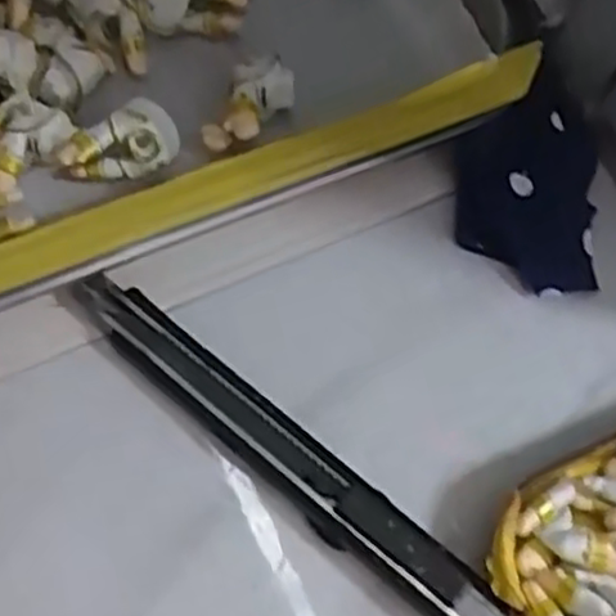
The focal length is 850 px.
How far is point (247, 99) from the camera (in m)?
0.23
